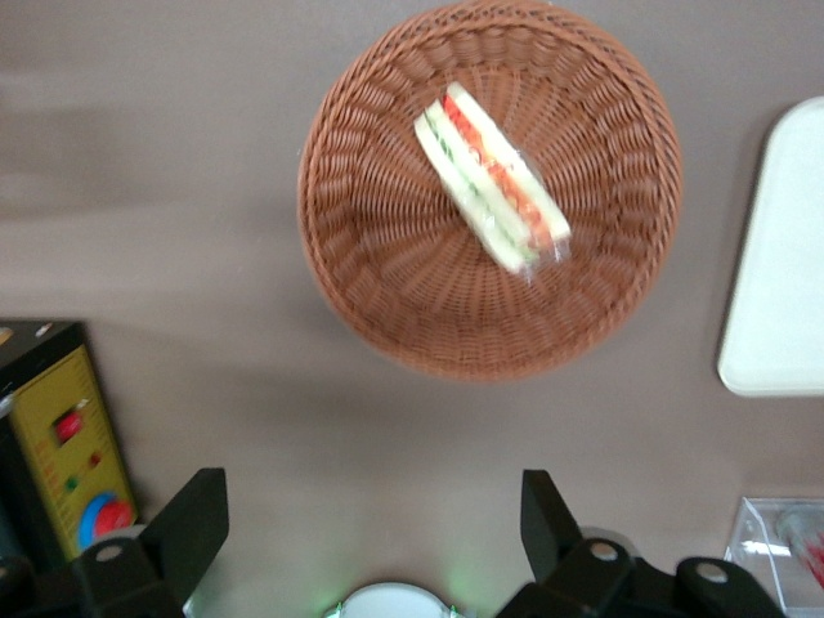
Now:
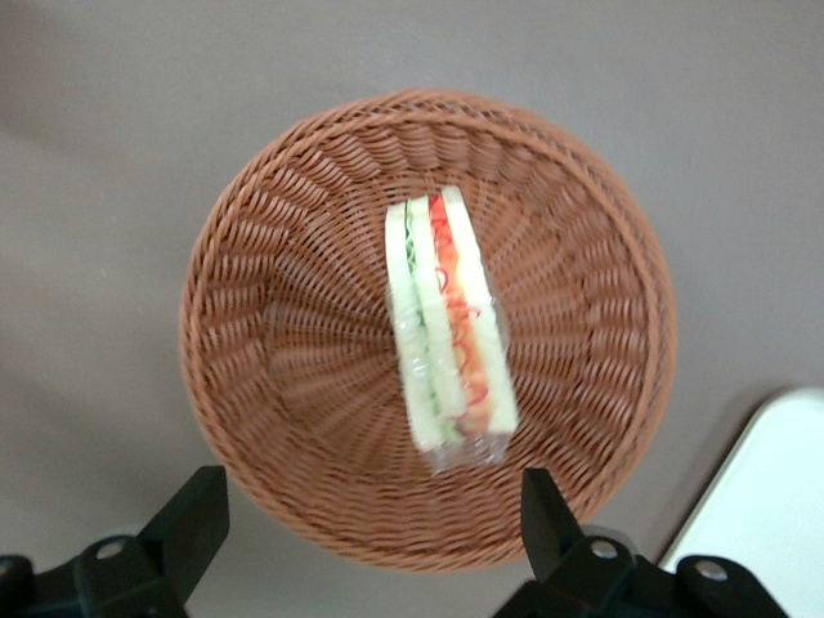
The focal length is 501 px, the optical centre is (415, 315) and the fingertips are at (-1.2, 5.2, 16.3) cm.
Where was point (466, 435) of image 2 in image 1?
[538, 248]
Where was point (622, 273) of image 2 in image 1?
[607, 84]
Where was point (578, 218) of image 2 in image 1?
[556, 58]
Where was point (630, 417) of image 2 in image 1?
[658, 189]
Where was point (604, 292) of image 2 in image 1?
[601, 105]
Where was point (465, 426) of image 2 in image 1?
[535, 243]
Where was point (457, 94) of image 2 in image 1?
[427, 13]
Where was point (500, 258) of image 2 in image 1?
[511, 118]
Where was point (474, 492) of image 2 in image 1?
[566, 297]
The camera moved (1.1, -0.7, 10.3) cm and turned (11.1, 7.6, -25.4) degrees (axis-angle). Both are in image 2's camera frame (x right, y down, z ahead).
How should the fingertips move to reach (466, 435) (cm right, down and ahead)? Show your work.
Same point in image 1: (538, 248)
Lens distortion: small
With the camera's turn undone = (538, 248) rotated by (-11.1, -7.6, 25.4) degrees = (467, 386)
Disparity in y = 386 - 435 = -49 px
Pixels from centre = 386 - 315 = 71 px
Depth = (focal length * move down - pixels from centre * move ahead) / disparity = (501 * (-0.7) - 71 * 10.3) / (-49) = (-350.7 - 731.3) / (-49) = -1082 / (-49) = 22.1 cm
Right of the camera = (x - centre x) * depth / focal length = (466 - 415) * 22.1 / 501 = 2.2 cm
Down from the camera = (y - centre y) * depth / focal length = (435 - 315) * 22.1 / 501 = 5.3 cm
From the fingertips = (right, down, depth) - fingertips = (2.2, 5.3, 22.1) - (-1.2, 5.2, 16.3) = (3.4, 0.1, 5.8) cm
Between the fingers? no
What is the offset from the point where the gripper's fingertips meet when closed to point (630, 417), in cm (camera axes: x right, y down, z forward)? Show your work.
Same point in image 1: (658, 189)
Lens distortion: small
With the camera's turn undone = (658, 189) rotated by (-11.1, -7.6, 25.4) degrees = (588, 384)
Disparity in x = 588 - 630 = -42 px
Pixels from centre = 588 - 415 = 173 px
Depth = (focal length * move right - pixels from centre * move ahead) / disparity = (501 * 1.1 - 173 * 10.3) / (-42) = (551.1 - 1781.9) / (-42) = -1230.8 / (-42) = 29.3 cm
Right of the camera = (x - centre x) * depth / focal length = (630 - 415) * 29.3 / 501 = 12.6 cm
Down from the camera = (y - centre y) * depth / focal length = (417 - 315) * 29.3 / 501 = 6.0 cm
From the fingertips = (right, down, depth) - fingertips = (12.6, 6.0, 29.3) - (-1.2, 5.2, 16.3) = (13.8, 0.8, 13.0) cm
Between the fingers? no
